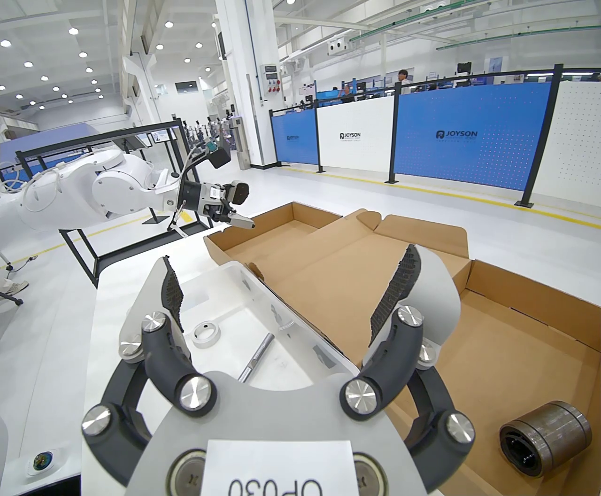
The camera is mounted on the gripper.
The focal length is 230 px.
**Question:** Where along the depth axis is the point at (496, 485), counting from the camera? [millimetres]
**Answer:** 197 mm

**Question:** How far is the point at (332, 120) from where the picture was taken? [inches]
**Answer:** 137.0 in

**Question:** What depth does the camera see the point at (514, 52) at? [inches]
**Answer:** 107.4 in

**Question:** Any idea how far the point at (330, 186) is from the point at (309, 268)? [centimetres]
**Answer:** 302.9 cm

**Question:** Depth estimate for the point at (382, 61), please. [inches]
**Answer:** 163.3 in

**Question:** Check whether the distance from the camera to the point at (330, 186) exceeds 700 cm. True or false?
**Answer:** false

